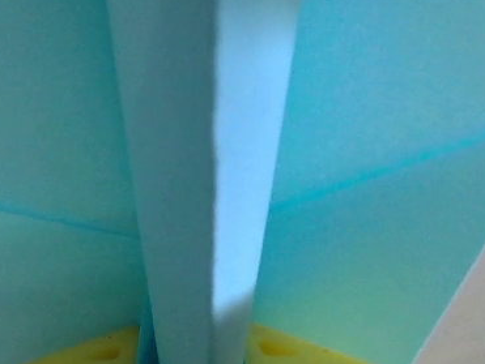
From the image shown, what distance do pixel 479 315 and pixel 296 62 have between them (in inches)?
2.46

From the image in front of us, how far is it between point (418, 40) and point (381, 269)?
0.042m

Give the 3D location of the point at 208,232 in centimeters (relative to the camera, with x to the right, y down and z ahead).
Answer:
(-0.4, 0.6, 6.1)

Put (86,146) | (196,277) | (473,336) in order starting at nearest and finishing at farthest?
1. (196,277)
2. (86,146)
3. (473,336)

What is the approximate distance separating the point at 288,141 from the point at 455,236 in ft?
0.125

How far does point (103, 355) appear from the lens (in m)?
0.077

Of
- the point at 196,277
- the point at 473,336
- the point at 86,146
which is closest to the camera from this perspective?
the point at 196,277

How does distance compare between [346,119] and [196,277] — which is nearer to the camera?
[196,277]

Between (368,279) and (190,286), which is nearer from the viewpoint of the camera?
(190,286)

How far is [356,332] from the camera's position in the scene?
0.334 feet

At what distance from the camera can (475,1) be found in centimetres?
9.2

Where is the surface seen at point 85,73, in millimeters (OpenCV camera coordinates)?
(-26, -18, 82)

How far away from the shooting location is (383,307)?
10.2cm

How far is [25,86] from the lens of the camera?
0.080 meters

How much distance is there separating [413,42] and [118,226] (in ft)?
0.197

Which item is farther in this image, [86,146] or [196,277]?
[86,146]

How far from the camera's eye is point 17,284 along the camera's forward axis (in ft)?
0.287

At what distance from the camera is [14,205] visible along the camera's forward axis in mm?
84

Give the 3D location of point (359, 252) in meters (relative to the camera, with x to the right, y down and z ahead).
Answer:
(0.021, 0.013, 0.098)

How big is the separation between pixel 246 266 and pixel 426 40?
0.174 ft

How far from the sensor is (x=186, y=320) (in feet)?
0.219

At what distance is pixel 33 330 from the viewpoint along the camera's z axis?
0.296 ft
